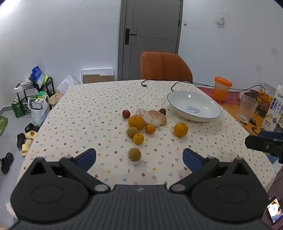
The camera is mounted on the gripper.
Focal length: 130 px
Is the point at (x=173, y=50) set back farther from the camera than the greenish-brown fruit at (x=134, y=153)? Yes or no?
Yes
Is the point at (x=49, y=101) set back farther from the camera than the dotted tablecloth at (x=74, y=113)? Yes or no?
Yes
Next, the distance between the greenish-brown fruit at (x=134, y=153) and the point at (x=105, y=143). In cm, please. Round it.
Roughly 8 cm
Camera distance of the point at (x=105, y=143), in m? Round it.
Roughly 0.30 m
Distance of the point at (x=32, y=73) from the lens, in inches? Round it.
Roughly 48 in
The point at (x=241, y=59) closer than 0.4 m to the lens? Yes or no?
No
